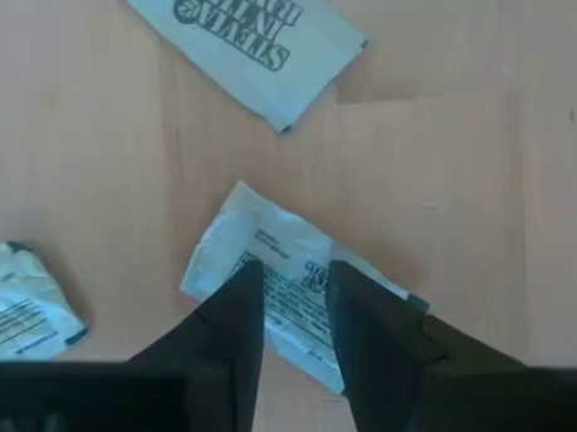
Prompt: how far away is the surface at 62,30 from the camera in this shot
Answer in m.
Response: 0.091 m

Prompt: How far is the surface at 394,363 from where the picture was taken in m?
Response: 0.070 m

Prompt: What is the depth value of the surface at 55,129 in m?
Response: 0.092 m

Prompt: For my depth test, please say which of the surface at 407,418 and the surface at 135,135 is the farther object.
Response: The surface at 135,135

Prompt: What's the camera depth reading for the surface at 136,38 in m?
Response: 0.092 m

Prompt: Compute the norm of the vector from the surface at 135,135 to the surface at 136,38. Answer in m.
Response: 0.022 m

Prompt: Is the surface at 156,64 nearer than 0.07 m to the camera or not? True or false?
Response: False

